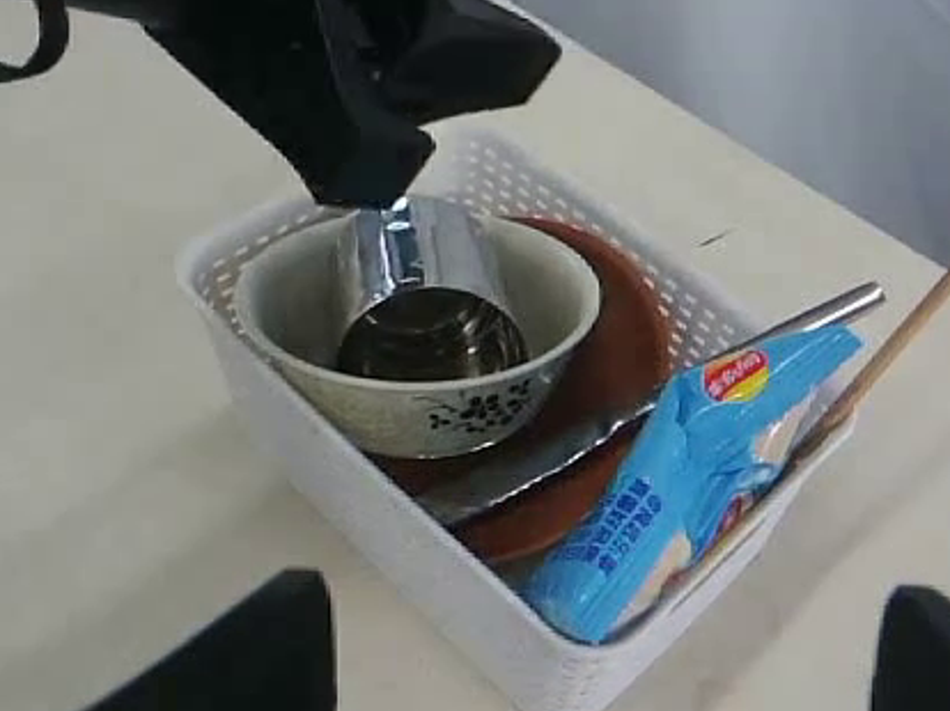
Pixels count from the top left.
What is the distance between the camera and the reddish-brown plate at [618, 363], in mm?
I'd estimate 425 mm.
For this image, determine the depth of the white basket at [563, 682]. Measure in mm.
I'd say 357 mm.
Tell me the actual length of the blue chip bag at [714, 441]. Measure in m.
Estimated 0.111 m.
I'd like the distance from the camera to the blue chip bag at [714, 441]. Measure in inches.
13.1 in from the camera.
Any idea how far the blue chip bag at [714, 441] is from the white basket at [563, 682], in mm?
Somewhere around 92 mm.
